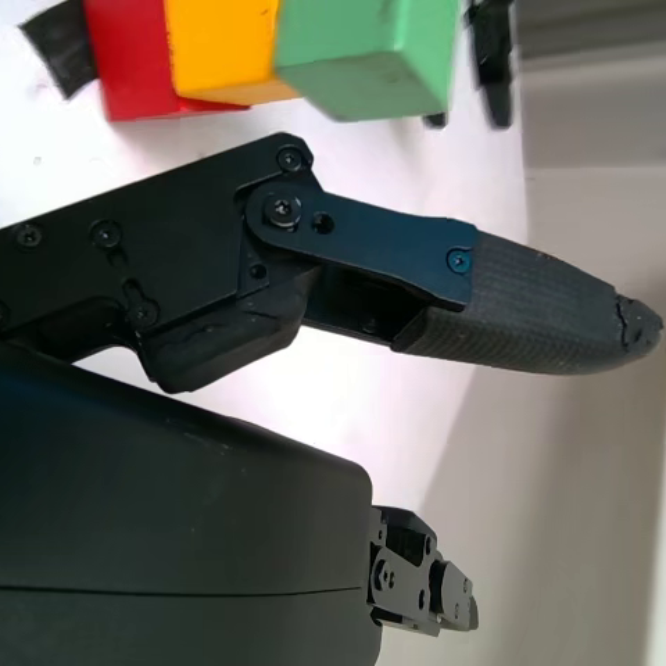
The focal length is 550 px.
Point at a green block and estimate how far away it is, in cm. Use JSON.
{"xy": [366, 58], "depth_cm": 17.2}
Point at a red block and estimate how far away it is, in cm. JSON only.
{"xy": [126, 28], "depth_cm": 21.6}
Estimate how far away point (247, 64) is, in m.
0.19
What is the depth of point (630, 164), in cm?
98.7
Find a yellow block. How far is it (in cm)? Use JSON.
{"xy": [222, 40], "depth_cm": 19.5}
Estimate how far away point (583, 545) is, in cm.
64.9
